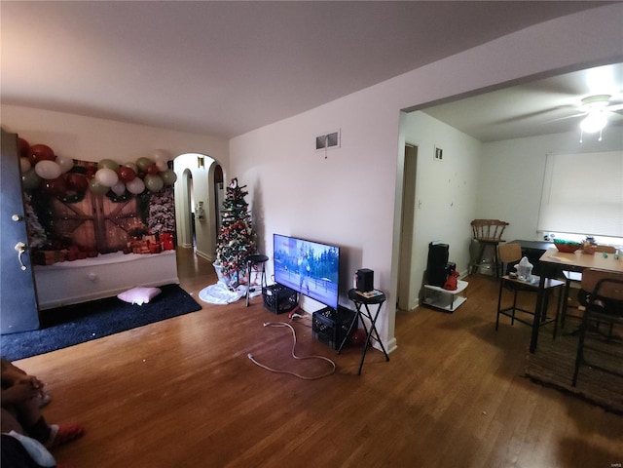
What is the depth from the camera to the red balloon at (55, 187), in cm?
335.4
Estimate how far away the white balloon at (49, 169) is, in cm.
307.8
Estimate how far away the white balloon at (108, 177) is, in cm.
350.4
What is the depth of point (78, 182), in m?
3.465
